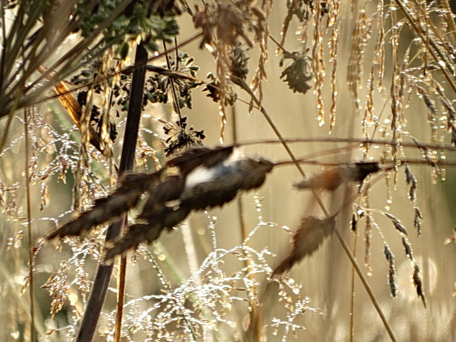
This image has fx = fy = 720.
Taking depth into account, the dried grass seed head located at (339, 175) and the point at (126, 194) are 2 inches apart.
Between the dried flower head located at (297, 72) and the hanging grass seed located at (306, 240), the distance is 3 inches.
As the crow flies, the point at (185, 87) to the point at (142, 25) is 2 inches.
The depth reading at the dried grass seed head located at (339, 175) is 6 inches.
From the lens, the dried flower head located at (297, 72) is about 9 inches away.
